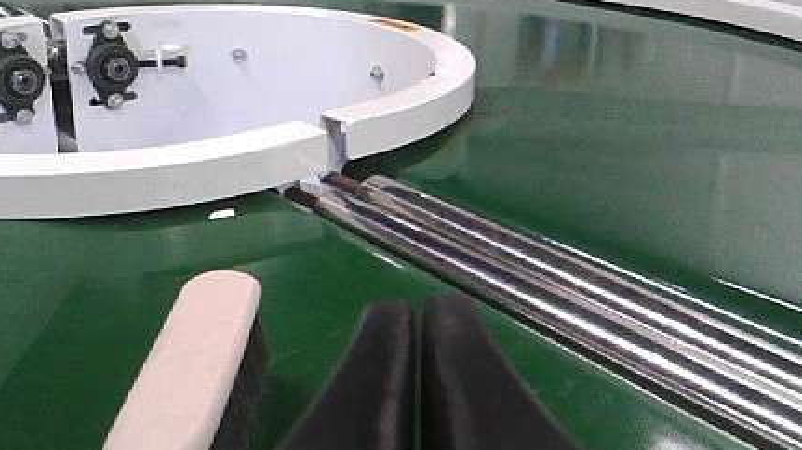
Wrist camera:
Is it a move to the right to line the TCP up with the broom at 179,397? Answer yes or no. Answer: no
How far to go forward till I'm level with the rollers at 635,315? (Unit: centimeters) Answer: 33.6cm
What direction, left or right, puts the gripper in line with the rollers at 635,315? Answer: right
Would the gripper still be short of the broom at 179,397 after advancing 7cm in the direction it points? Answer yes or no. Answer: yes
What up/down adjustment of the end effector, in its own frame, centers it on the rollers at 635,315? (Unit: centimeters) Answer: 20.7cm down
